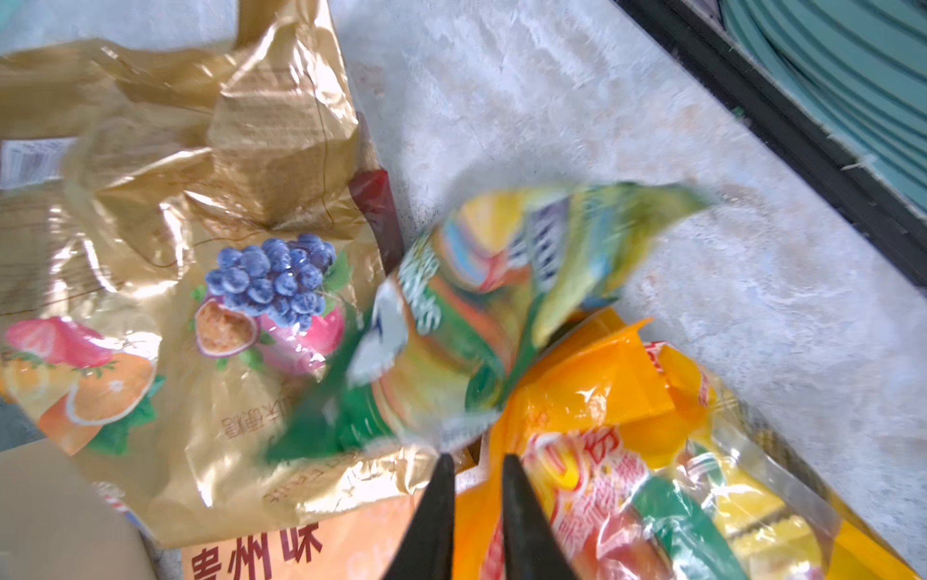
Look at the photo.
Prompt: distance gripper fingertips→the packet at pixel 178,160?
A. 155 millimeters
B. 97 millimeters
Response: A

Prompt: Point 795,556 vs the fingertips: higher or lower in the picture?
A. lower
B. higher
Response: A

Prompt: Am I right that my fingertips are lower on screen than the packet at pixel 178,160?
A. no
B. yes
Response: B

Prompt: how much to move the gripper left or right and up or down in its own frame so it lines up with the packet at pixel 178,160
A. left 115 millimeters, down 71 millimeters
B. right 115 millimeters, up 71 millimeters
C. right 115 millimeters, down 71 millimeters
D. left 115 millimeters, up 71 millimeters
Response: D

